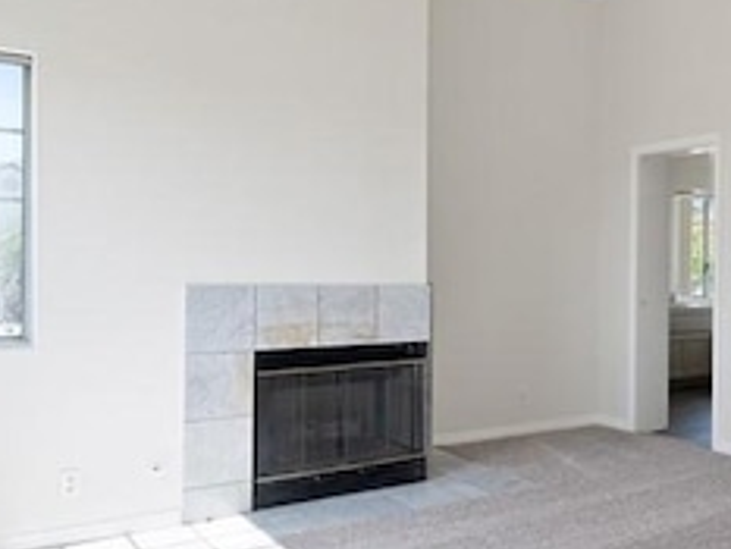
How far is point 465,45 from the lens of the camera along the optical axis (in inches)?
245

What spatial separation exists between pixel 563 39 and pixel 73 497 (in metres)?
4.51

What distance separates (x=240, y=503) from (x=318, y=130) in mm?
1973

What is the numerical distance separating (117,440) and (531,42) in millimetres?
3954

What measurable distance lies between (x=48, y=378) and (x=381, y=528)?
1616 mm

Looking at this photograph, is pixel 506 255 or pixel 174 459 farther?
pixel 506 255

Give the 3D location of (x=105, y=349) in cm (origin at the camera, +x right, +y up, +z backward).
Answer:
(-110, -34, -445)

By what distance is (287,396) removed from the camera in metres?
4.87

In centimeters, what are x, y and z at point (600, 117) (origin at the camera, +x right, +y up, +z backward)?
(188, 126, -666)

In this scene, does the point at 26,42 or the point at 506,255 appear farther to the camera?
the point at 506,255

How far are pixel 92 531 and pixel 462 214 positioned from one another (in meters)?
3.04

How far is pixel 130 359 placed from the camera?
450 centimetres

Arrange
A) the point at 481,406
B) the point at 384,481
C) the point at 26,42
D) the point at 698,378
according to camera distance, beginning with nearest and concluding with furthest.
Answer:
1. the point at 26,42
2. the point at 384,481
3. the point at 481,406
4. the point at 698,378

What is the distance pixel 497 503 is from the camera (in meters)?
4.59

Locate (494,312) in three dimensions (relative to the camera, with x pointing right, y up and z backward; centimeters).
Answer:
(97, -28, -632)

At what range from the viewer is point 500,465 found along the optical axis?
5.41 metres

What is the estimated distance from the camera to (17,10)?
169 inches

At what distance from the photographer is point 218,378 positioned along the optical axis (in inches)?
184

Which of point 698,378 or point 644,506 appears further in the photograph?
point 698,378

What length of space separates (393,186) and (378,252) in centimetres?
39

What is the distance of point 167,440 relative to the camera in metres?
4.60

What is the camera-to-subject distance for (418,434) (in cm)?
516

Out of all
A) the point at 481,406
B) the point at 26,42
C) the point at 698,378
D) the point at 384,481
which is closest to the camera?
the point at 26,42
